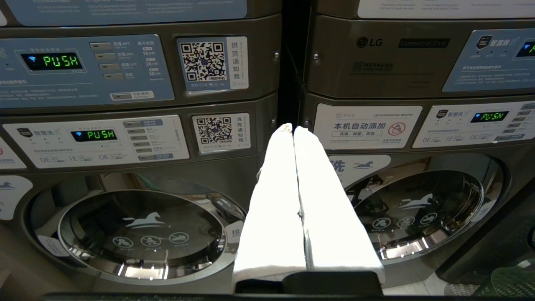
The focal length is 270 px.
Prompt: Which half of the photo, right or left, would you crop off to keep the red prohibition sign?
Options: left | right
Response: left

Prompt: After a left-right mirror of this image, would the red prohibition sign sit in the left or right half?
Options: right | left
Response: left

